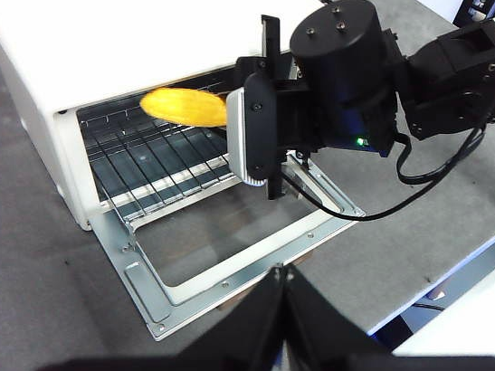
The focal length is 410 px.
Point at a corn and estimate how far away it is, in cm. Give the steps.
Position in the image: (185, 107)
Edge pixels: (181, 124), (185, 88)
Apparent size = √((185 − 181)² + (124 − 88)²) = 36 px
Real size ≈ 3.2 cm
Distance = focal length × real size ÷ apparent size = 410 × 3.2 ÷ 36 = 36.4 cm
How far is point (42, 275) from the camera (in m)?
0.441
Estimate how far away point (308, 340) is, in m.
0.083
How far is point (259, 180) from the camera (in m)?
0.315
